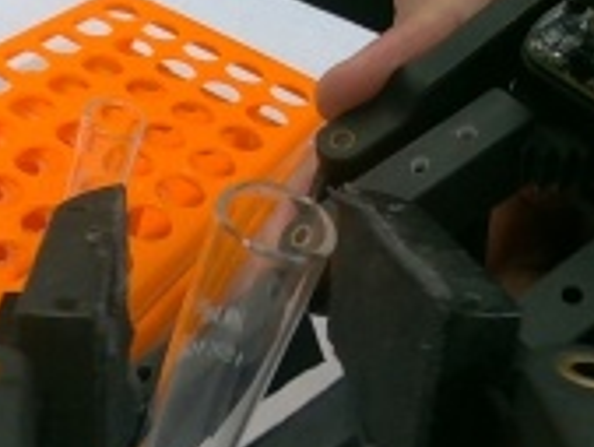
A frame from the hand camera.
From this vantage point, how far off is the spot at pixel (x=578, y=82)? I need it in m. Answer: 0.136 metres.
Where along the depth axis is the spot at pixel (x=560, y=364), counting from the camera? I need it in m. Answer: 0.076 metres.
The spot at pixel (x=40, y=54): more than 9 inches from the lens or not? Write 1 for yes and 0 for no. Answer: 1
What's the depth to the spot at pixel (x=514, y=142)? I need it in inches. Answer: 5.6 inches.
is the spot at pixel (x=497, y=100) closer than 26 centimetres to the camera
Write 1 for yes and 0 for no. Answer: 1
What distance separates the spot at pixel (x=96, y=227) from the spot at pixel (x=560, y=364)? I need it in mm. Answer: 53 millimetres.
